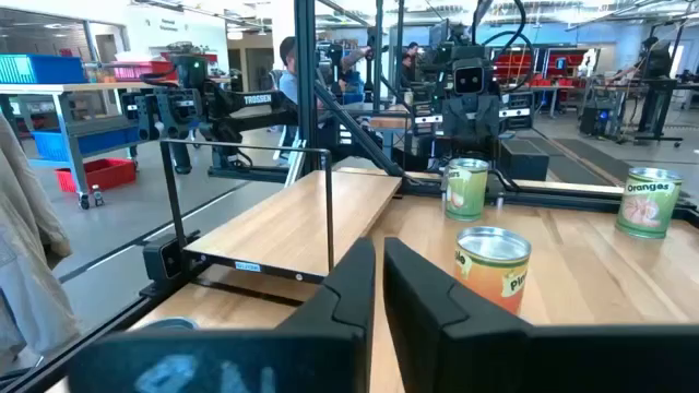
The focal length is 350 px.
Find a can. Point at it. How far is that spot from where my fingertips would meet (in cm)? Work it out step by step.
Where the fingertips would meet: at (383, 254), depth ≈ 10.9 cm
Can: at (653, 185), depth ≈ 54.1 cm
Ahead = object depth - fingertip depth = 54.1 - 10.9 = 43.2 cm
Right of the fingertips ≈ 46.0 cm
Down from the fingertips ≈ -3.3 cm
Total distance = √(ahead² + right² + down²) = √(43.2² + 46.0² + (-3.3)²) = 63.2 cm
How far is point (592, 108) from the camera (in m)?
5.258
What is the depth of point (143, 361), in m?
0.035
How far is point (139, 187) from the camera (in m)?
3.632
